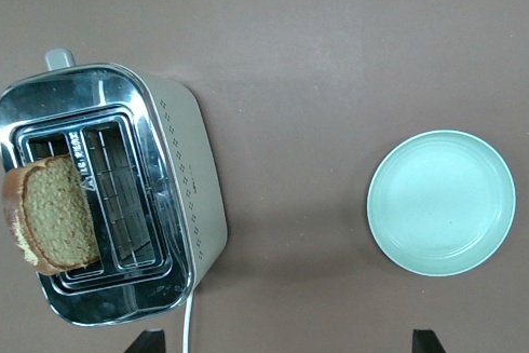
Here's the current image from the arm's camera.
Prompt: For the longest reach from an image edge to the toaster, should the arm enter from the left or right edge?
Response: right

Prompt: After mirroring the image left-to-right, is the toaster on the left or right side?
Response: right

